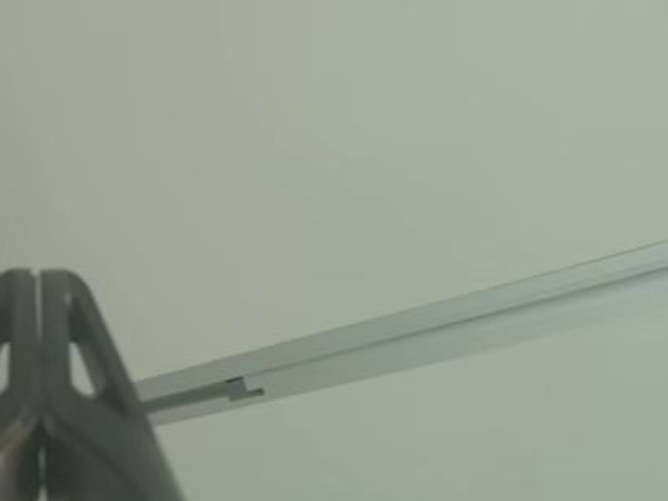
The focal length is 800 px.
Q: Depth order question: does the spot at pixel (503, 469) come after the spot at pixel (527, 161) going away from the camera? Answer yes or no.
A: yes
Q: What distance separates the spot at pixel (545, 256) from the camera?
A: ~81.2 centimeters
Q: is the spot at pixel (657, 441) nearer to camera compared to the spot at pixel (198, 268)
Answer yes or no.
A: no
